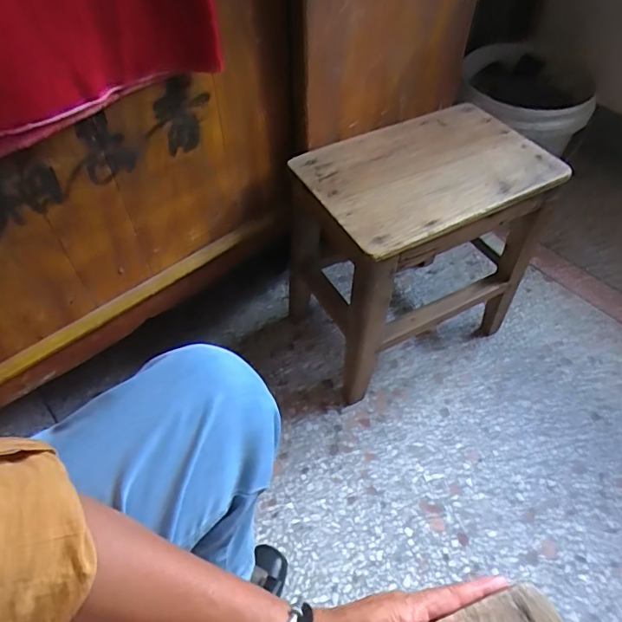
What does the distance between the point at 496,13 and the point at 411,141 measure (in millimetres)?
708

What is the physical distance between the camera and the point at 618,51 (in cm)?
109.2

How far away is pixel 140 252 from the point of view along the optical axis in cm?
62.2

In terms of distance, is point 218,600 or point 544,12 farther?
point 544,12

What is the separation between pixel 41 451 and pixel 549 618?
352 mm

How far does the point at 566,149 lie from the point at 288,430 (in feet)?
2.635

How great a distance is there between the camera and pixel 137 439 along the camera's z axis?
0.350 metres

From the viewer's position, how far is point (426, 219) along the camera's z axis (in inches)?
23.02

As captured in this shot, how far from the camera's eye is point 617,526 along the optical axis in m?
0.704

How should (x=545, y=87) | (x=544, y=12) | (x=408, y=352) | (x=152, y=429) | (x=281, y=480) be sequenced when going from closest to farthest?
(x=152, y=429), (x=281, y=480), (x=408, y=352), (x=545, y=87), (x=544, y=12)

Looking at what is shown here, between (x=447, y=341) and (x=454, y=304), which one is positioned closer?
(x=454, y=304)

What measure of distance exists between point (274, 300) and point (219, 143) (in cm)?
38.9

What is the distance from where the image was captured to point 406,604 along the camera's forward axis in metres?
0.329

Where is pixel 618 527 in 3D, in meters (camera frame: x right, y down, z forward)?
(0.436, 0.307, 0.703)

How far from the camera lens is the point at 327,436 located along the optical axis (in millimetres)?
778

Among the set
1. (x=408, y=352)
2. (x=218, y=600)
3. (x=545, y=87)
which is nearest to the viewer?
(x=218, y=600)

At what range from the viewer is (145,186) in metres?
0.587

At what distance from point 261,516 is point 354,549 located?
13.7 cm

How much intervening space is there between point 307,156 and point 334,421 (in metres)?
0.408

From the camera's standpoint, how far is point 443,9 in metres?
0.714

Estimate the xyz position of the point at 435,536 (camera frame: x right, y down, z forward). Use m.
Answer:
(0.173, 0.314, 0.688)

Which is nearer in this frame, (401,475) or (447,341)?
(401,475)

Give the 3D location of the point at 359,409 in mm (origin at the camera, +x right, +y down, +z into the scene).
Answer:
(79, 161, 811)
